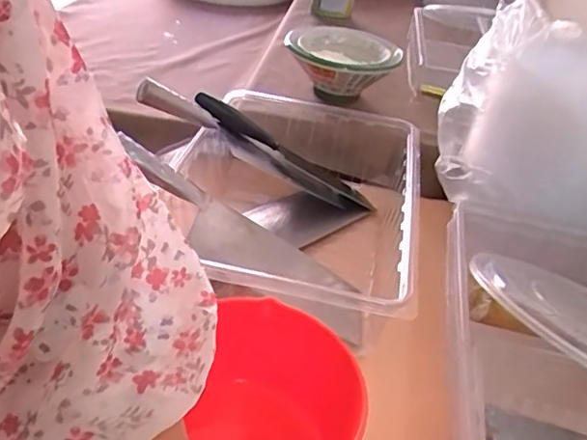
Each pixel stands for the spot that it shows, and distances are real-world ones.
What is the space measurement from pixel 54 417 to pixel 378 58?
0.810 meters

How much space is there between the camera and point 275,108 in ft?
2.685

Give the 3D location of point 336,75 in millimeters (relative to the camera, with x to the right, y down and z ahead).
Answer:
(64, -217, 842)

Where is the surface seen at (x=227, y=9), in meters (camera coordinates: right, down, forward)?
(-0.177, -0.564, 1.487)

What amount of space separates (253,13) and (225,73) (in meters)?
0.387

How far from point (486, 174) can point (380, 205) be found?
0.193 metres

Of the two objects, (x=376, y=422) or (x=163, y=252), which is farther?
(x=376, y=422)

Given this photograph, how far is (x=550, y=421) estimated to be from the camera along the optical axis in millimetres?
528

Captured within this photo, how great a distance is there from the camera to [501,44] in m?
0.642

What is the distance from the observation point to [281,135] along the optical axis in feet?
2.875

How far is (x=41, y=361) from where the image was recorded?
23.8 centimetres

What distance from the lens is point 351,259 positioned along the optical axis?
28.07 inches

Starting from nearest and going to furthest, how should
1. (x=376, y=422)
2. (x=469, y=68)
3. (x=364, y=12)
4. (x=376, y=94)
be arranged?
(x=376, y=422)
(x=469, y=68)
(x=376, y=94)
(x=364, y=12)

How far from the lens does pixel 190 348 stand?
25.5cm

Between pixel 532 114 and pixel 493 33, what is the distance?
0.384ft

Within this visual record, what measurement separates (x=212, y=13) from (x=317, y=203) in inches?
33.96

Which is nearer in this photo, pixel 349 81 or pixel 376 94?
pixel 349 81

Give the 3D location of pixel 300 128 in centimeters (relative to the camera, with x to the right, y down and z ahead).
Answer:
(1.1, -13.8, 84.8)

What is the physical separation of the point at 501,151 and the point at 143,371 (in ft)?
1.738

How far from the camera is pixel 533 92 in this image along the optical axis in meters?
0.573

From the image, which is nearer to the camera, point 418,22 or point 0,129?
point 0,129

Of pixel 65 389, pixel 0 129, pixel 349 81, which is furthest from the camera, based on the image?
pixel 349 81

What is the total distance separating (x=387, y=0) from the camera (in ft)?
4.483
